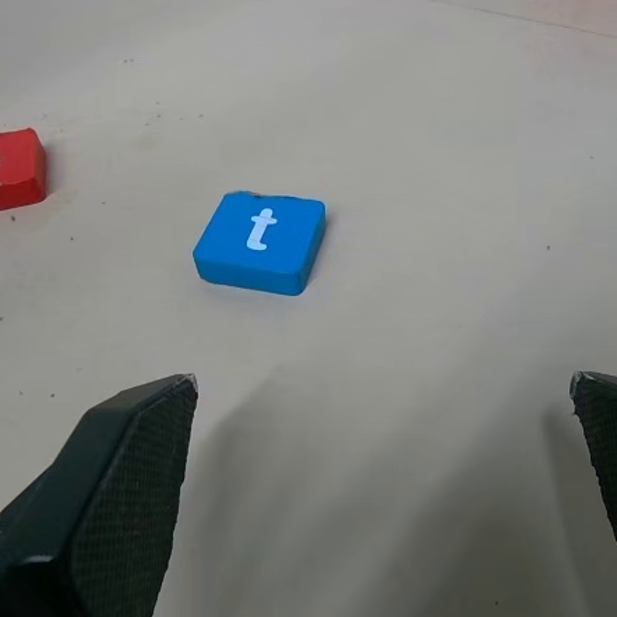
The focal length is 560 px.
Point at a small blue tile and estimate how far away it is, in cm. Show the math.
Position in the image: (260, 243)
Edges: (205, 232), (318, 250)
Apparent span = sqrt((318 - 205)^2 + (250 - 232)^2) = 114 px
True span ≈ 3.0 cm
Distance from the camera = focal length * true span / apparent span = 560 * 3.0 / 114 = 14.7 cm
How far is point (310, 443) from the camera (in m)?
0.115
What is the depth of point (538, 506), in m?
0.105
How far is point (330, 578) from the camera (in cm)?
9.8
